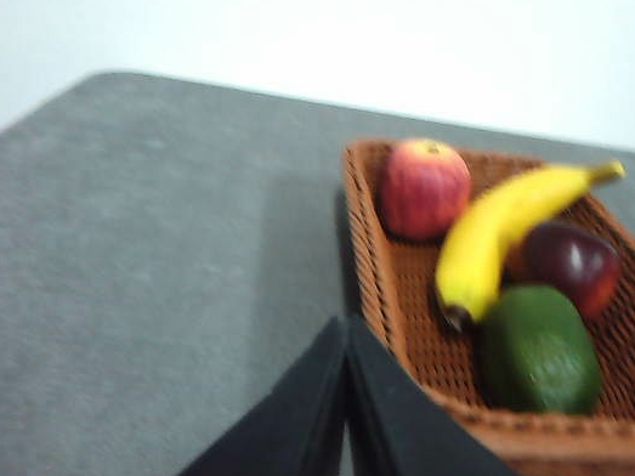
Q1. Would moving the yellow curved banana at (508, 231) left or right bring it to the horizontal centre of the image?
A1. Left.

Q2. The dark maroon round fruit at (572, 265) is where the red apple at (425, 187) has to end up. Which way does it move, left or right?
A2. Right.

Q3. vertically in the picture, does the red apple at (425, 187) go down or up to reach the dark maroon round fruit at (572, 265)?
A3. Down.

